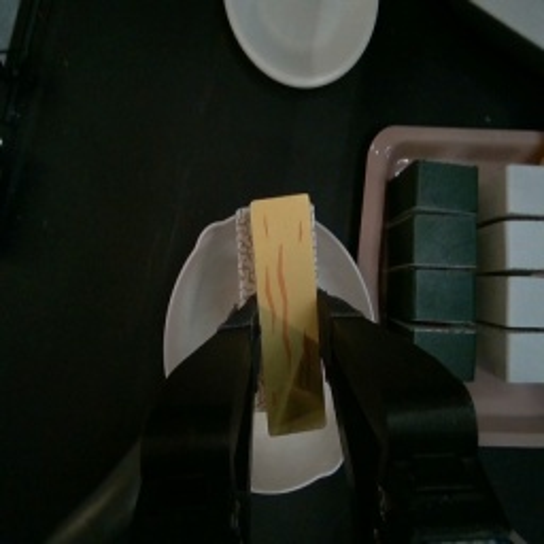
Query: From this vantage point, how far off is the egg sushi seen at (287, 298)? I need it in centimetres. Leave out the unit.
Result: 12.7
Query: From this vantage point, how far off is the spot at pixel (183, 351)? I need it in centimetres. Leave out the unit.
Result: 18.8
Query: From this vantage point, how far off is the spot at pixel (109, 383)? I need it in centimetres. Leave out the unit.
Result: 19.9
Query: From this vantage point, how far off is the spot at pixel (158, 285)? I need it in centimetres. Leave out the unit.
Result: 20.4
